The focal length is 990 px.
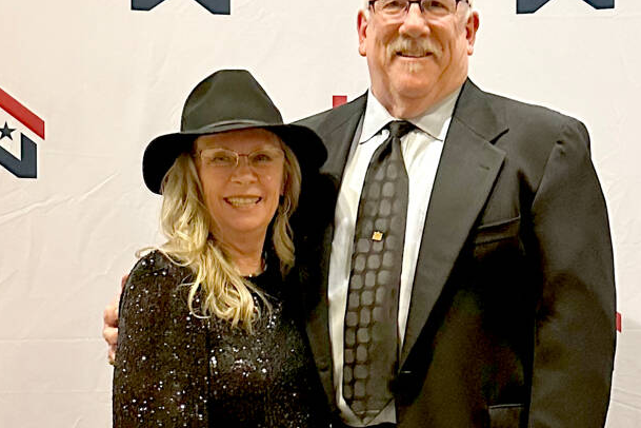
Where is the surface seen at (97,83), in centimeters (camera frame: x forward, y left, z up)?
(204, 46, 27)

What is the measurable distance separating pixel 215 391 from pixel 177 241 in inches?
9.1

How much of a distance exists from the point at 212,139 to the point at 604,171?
90cm

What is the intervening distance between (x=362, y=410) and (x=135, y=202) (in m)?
0.76

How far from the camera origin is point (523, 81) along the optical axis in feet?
6.59

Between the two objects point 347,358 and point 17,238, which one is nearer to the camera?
point 347,358

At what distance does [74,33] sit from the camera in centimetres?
203

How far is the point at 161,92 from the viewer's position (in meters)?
2.04

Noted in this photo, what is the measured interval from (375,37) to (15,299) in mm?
951

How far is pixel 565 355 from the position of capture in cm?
144

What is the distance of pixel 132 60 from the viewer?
204 centimetres

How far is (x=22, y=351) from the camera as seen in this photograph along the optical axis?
204 centimetres

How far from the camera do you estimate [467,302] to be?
58.6 inches

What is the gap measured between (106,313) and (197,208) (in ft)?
1.05

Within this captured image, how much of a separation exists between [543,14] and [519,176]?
0.64 meters

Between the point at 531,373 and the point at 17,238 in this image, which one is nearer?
the point at 531,373

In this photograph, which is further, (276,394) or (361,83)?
(361,83)

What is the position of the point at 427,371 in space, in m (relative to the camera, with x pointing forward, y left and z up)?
(1.49, -0.16, -0.24)

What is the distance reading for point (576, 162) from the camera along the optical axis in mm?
1486

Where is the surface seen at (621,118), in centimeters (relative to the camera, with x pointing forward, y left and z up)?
(199, -61, 19)

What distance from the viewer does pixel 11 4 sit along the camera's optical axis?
2029 mm
